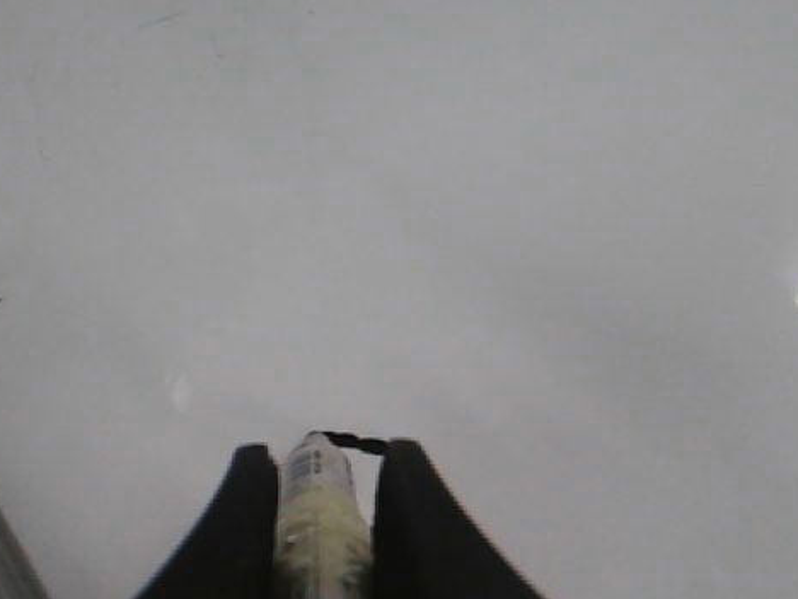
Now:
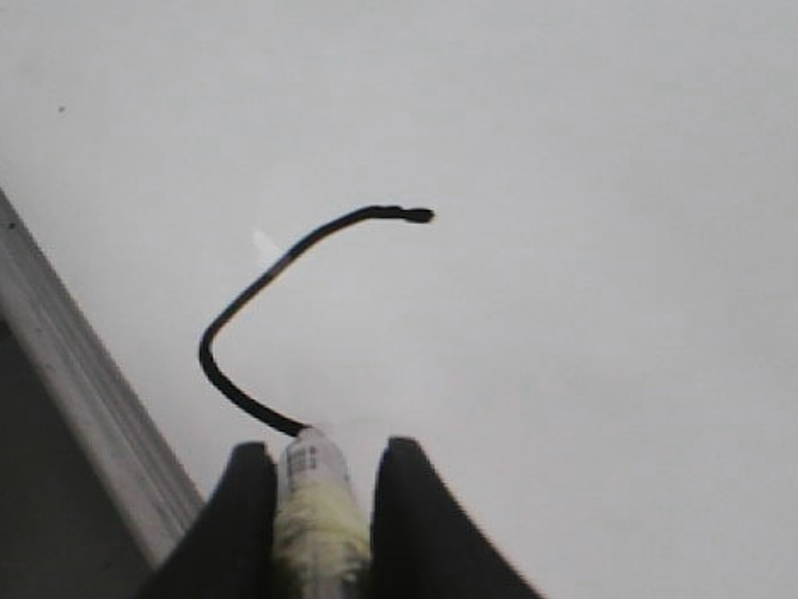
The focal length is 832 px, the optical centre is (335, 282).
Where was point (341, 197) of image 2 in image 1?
hidden
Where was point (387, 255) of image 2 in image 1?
hidden
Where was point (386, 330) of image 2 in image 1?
out of view
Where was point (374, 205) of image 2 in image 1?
hidden
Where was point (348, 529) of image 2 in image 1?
moved
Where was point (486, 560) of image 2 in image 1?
on the gripper
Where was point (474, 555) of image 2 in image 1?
on the gripper
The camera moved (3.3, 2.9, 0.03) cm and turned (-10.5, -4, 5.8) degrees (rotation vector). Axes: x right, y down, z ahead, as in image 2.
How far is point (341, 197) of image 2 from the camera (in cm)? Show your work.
Same point in image 1: hidden, so can't triangulate
Estimated depth ~ 23.0 cm
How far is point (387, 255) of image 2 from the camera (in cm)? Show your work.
Same point in image 1: hidden, so can't triangulate
Estimated depth ~ 22.1 cm
